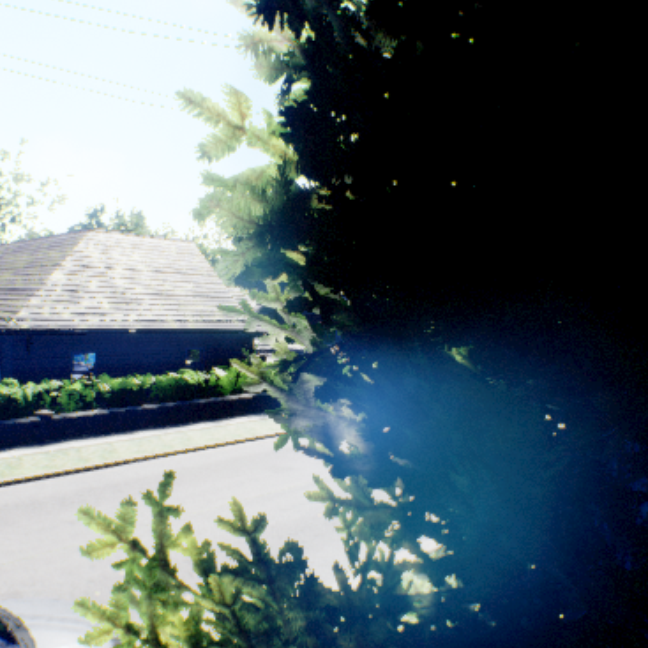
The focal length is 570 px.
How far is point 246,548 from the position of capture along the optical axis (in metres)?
10.4

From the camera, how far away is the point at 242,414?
22746mm

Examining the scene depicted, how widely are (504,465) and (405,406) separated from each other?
1.74 ft

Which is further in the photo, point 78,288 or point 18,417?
point 78,288

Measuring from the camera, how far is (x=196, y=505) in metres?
12.5

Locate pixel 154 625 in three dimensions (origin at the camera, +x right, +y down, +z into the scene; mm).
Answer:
(-784, 1396, 2516)

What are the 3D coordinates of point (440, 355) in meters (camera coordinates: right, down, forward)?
(0.62, 0.18, 3.08)

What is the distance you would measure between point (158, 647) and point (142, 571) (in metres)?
0.43

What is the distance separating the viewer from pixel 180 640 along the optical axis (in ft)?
9.12

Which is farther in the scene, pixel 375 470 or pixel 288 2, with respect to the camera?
pixel 375 470

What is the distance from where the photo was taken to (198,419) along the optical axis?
21.3 m

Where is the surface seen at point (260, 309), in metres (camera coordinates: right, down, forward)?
(-9.14, -1.82, 79.60)

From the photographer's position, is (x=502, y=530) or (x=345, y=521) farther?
(x=345, y=521)

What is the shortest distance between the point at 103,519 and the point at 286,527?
924cm

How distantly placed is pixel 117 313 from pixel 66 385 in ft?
15.8

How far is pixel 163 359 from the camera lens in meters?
23.5

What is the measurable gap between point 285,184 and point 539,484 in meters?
1.78

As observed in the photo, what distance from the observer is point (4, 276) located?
26.5 metres

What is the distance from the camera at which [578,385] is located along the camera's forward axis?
83.4 inches

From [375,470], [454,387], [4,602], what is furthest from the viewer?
[4,602]

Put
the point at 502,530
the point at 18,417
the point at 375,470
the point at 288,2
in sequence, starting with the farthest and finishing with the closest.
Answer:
the point at 18,417
the point at 502,530
the point at 375,470
the point at 288,2

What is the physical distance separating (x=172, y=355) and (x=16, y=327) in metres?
6.45

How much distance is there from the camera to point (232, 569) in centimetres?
286
